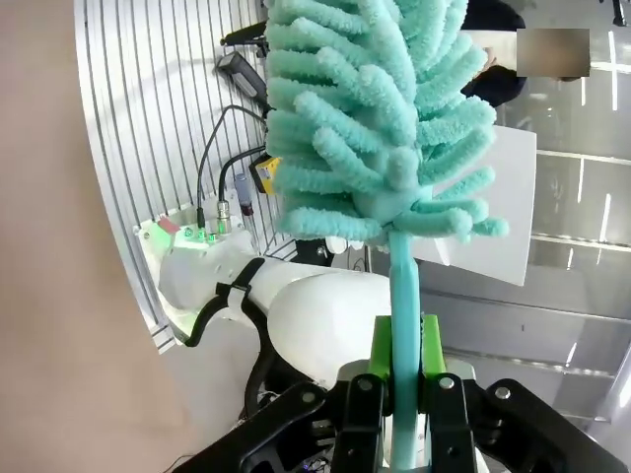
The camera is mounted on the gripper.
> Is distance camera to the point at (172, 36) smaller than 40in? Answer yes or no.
Yes.
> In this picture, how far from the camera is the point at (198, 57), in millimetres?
About 593mm from the camera.
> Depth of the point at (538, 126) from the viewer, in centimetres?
It's 190.5cm away.
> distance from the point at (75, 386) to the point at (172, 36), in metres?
Somewhere around 0.578m.
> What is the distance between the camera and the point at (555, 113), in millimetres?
1805mm.
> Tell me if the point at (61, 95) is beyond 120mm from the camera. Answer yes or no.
Yes.
